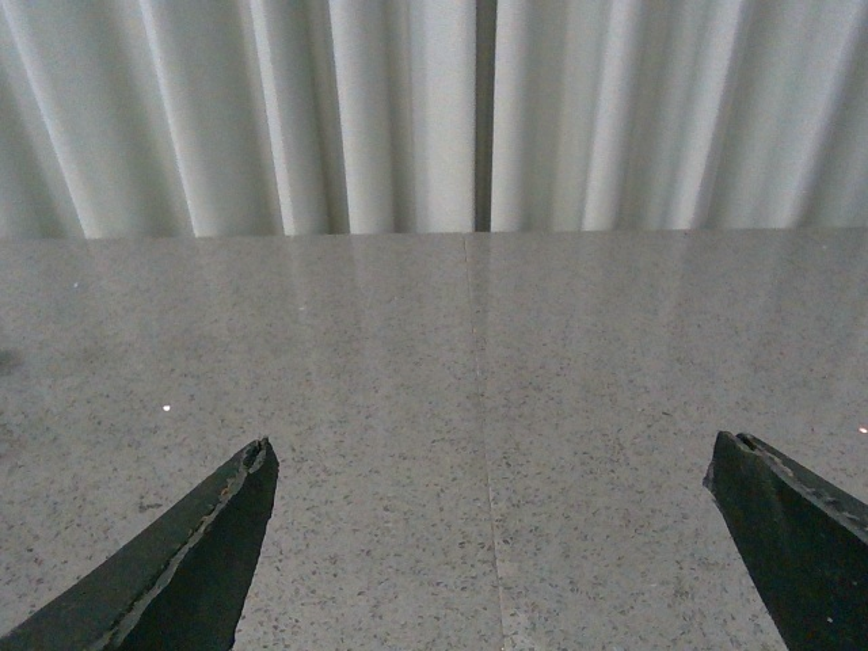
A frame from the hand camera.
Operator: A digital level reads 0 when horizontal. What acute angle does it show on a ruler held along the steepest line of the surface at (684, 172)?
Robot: about 87°
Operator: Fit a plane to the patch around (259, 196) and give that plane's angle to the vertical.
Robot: about 1°
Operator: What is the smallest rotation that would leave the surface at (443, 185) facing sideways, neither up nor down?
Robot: about 2°
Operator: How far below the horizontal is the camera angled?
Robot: about 29°
